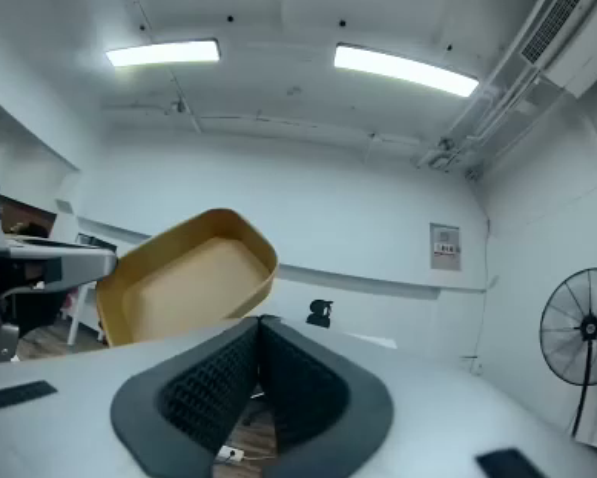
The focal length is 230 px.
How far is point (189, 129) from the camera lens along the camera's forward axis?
9.373 ft

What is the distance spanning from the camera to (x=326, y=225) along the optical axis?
9.022 feet

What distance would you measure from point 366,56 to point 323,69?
2.667 feet

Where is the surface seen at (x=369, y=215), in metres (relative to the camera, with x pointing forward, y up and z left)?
(2.818, 0.265, -0.866)

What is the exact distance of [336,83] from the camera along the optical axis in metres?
2.210

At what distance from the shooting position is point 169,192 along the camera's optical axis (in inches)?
104.91

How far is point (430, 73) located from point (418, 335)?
2742mm

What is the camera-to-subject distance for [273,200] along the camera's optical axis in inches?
108.69

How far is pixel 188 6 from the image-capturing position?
4.476ft

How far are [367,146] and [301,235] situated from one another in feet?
4.655

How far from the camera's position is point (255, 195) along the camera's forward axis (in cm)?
275.5

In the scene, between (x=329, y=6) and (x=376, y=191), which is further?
(x=376, y=191)

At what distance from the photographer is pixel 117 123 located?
2.732 meters

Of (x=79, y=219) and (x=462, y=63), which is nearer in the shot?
(x=462, y=63)

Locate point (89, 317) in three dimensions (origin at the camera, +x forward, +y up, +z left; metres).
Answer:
(2.435, -1.226, 2.800)

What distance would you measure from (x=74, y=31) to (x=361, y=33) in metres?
3.373

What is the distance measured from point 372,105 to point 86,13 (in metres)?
3.539

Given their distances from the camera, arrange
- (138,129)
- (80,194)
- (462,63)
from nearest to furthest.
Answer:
(462,63) < (80,194) < (138,129)

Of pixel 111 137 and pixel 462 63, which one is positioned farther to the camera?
pixel 111 137

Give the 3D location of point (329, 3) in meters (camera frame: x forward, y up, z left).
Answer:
(1.398, 1.986, -0.353)

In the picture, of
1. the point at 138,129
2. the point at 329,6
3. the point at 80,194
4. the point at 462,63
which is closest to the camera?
the point at 329,6

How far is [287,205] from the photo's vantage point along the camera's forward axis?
2.762 meters

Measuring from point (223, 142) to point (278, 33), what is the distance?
161.4 cm
